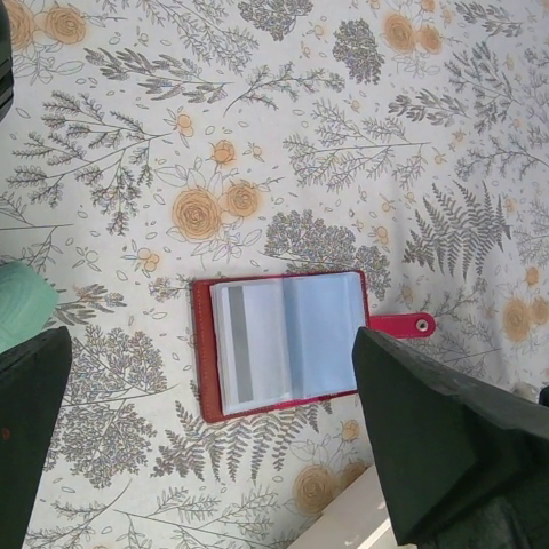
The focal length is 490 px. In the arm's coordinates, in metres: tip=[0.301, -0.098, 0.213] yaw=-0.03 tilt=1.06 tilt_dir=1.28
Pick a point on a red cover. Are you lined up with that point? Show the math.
Red cover: at (207, 336)
Spot straight below the gripper: (94, 341)
Offset right in the picture ≈ 0.080 m
Offset up in the picture ≈ 0.003 m
Picture right, in the arm's axes = (cos(yaw), sin(yaw)) = (cos(-0.03), sin(-0.03)) = (1.000, -0.030)
Picture up, in the arm's axes = (-sin(yaw), cos(yaw)) = (0.030, 1.000)
Move = offset right · picture right + offset up · picture up = 0.080 · (1.000, -0.030) + 0.003 · (0.030, 1.000) = (0.080, 0.001) m
Target = tip + move = (0.301, -0.098) + (0.080, 0.001) = (0.381, -0.097) m
Length of the move = √(0.080² + 0.001²) = 0.080 m
Lined up (within 0.02 m)? 0.080 ≥ 0.02, so no
